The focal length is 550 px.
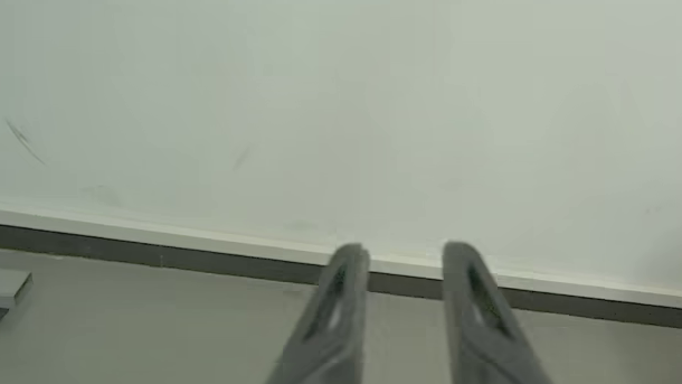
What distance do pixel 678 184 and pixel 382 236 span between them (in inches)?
15.86

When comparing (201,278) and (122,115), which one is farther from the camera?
(201,278)

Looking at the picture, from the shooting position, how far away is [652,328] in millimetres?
816

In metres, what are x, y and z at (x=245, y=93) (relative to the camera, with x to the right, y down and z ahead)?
(-0.109, -0.114, 0.649)

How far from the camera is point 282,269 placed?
78.3 centimetres

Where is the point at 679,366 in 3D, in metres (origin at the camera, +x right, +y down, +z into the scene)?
(0.505, 0.260, 0.754)

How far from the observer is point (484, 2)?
58.2 cm

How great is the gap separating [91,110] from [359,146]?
1.044 ft

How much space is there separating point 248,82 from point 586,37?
385 millimetres

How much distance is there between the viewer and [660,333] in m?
0.81

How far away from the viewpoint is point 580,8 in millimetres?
579

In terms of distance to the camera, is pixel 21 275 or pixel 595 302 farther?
pixel 595 302

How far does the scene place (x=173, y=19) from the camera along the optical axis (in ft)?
2.00

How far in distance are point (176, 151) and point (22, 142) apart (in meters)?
0.18

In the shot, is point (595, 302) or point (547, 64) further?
point (595, 302)

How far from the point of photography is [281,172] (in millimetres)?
705

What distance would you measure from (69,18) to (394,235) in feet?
1.51

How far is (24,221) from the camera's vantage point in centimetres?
74.0

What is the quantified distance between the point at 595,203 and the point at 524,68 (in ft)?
0.74

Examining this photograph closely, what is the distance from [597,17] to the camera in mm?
582

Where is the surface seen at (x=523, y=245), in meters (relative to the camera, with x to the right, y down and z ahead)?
(0.260, 0.076, 0.752)
